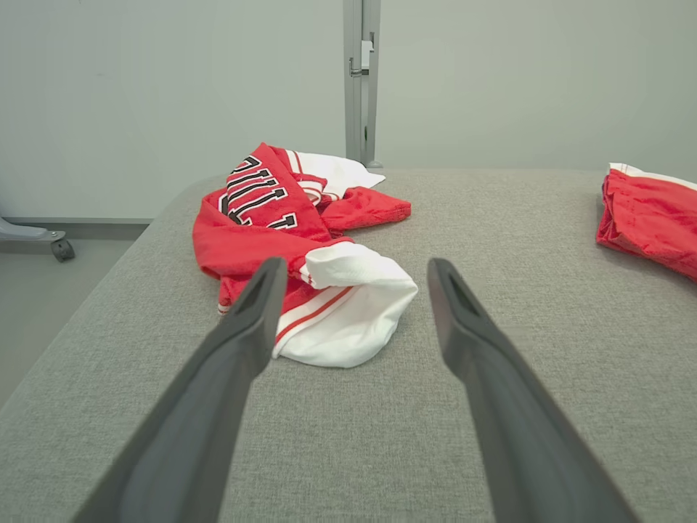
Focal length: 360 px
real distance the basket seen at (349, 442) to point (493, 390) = Basket not visible
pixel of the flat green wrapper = Can't see any flat green wrapper
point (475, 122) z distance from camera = 70 centimeters
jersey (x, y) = (287, 219)
